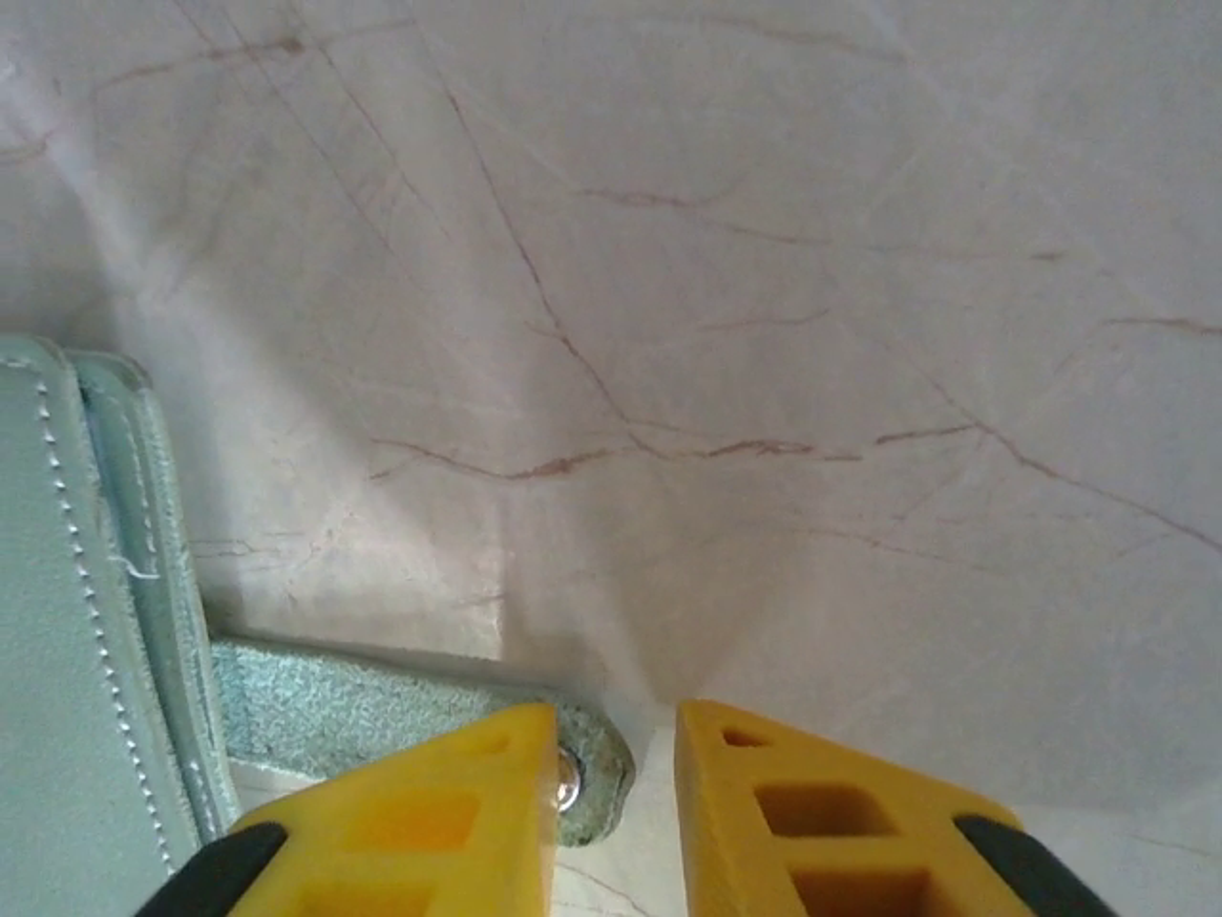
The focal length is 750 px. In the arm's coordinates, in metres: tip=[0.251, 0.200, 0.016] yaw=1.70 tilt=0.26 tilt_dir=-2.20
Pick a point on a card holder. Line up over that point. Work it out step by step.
Card holder: pixel (77, 631)
Going straight down, the gripper lands at: (622, 718)
Offset right in the image ≈ -0.068 m
Offset up in the image ≈ 0.014 m
Image right, in the arm's axes = (cos(yaw), sin(yaw)) = (cos(1.70), sin(1.70)) = (-0.129, 0.992)
Image up, in the arm's axes = (-sin(yaw), cos(yaw)) = (-0.992, -0.129)
Move = offset right * image right + offset up * image up = -0.068 * (-0.129, 0.992) + 0.014 * (-0.992, -0.129) = (-0.005, -0.069) m
Target = tip + move = (0.251, 0.200) + (-0.005, -0.069) = (0.246, 0.131) m
Length of the move = sqrt((-0.005)^2 + (-0.069)^2) = 0.069 m
Lined up before the move (within 0.02 m)? 0.069 >= 0.02, so no
